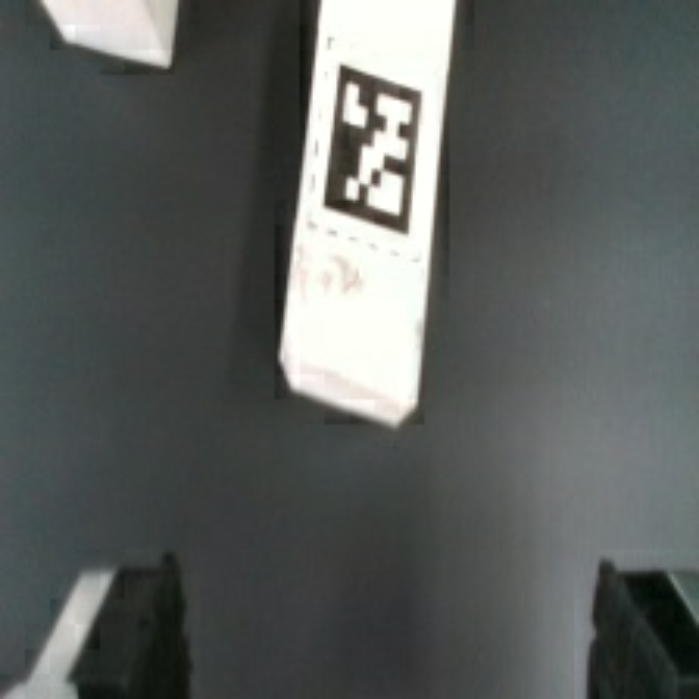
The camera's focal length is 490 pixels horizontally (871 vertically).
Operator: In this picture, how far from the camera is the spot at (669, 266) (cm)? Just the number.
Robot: 14.7
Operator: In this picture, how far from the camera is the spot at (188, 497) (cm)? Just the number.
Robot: 13.2
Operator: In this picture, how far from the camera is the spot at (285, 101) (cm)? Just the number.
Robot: 14.4
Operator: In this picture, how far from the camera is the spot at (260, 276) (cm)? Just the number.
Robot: 13.9
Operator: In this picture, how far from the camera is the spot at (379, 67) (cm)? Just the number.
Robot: 11.5
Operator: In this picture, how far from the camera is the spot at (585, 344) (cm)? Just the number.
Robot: 14.3
